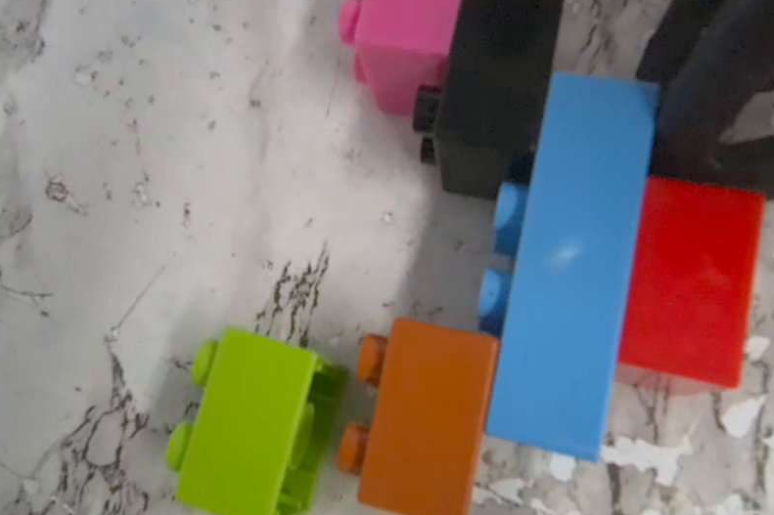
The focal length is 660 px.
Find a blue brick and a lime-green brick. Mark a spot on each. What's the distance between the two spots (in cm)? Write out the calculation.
Blue brick: at (565, 288), depth ~ 11.4 cm
Lime-green brick: at (251, 448), depth ~ 12.2 cm
Offset across the image ~ 6.2 cm
Depth offset = 12.2 - 11.4 = 0.8 cm
Straight-line distance = sqrt(offset across the image**2 + depth offset**2) = sqrt(6.2**2 + 0.8**2) = 6.3 cm
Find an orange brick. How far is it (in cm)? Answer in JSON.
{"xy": [414, 455], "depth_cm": 11.5}
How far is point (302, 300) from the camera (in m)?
0.157
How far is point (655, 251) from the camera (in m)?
0.114
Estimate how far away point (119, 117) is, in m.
0.176
